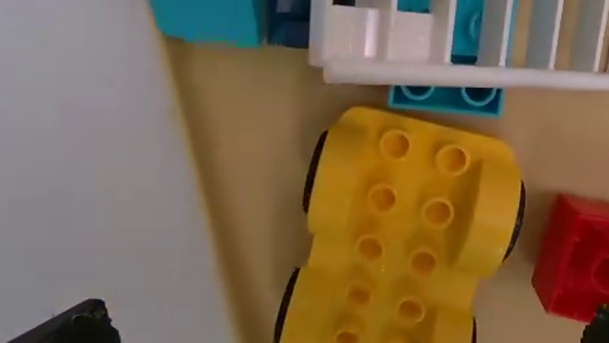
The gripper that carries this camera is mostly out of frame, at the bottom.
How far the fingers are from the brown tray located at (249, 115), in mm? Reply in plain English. The gap from the gripper tips to the brown tray located at (249, 115) is around 95 mm.
